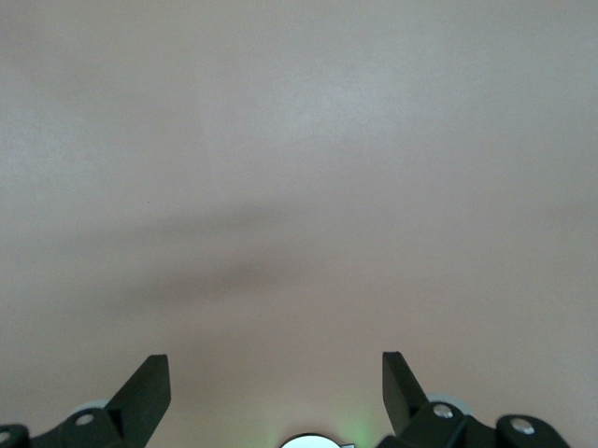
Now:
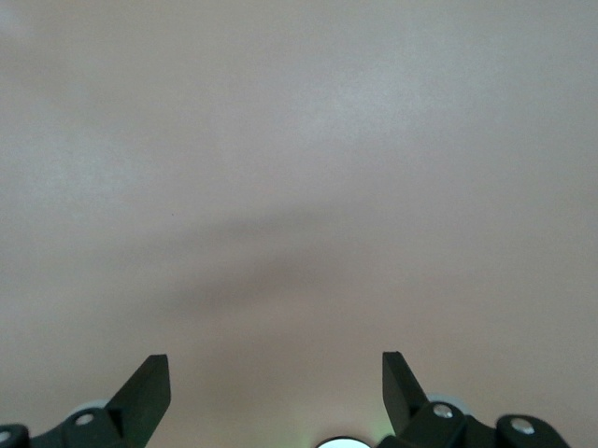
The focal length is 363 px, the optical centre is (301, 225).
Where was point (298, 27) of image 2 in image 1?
[292, 20]
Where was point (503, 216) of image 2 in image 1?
[476, 222]
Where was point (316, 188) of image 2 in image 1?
[299, 184]
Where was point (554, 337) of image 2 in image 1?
[514, 339]
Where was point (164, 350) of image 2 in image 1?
[131, 343]
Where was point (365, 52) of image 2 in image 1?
[357, 52]
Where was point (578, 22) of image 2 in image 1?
[555, 45]
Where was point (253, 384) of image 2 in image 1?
[223, 379]
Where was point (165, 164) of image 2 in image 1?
[144, 149]
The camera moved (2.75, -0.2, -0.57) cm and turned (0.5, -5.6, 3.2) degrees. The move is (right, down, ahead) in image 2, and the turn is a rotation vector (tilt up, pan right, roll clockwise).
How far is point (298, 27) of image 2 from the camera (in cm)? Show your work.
Same point in image 1: (292, 20)
Lens distortion: small
Corrected for the turn = (292, 20) rotated by (-0.5, 5.6, -3.2) degrees = (316, 24)
Disparity in x = 316 - 298 = 18 px
Pixels from centre = 316 - 301 = 15 px
Depth = (focal length * move right - pixels from centre * move ahead) / disparity = (363 * 2.75 - 15 * (-0.57)) / 18 = (998.25 - (-8.55)) / 18 = 1006.8 / 18 = 55.9 cm
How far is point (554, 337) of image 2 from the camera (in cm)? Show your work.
Same point in image 1: (514, 339)
Lens distortion: small
Corrected for the turn = (514, 339) rotated by (-0.5, 5.6, -3.2) degrees = (572, 336)
Disparity in x = 572 - 554 = 18 px
Pixels from centre = 572 - 301 = 271 px
Depth = (focal length * move right - pixels from centre * move ahead) / disparity = (363 * 2.75 - 271 * (-0.57)) / 18 = (998.25 - (-154.47)) / 18 = 1152.72 / 18 = 64.0 cm
